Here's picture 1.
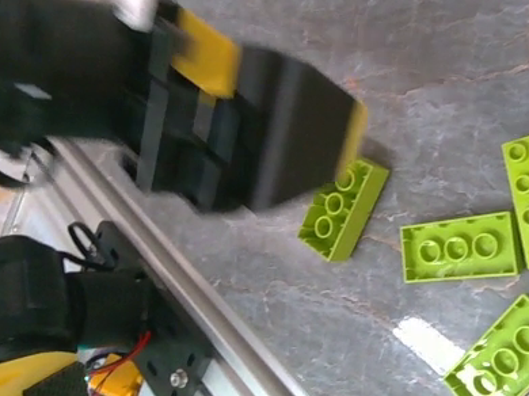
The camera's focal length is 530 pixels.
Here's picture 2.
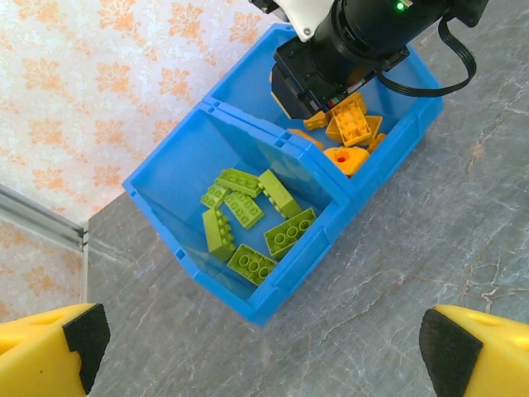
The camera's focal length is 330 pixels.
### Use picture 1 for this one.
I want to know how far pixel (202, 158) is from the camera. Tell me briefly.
Maybe 20 cm.

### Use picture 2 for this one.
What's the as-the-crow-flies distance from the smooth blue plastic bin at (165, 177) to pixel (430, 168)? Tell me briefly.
It's about 33 cm.

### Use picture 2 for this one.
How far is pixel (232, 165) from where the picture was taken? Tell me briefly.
I'd estimate 49 cm.

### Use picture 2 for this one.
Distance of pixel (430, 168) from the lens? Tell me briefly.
35 cm.

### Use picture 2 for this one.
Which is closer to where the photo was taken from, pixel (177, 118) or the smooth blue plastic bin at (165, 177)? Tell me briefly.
It's the smooth blue plastic bin at (165, 177).

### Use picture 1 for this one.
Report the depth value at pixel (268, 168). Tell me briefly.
Depth: 19 cm.

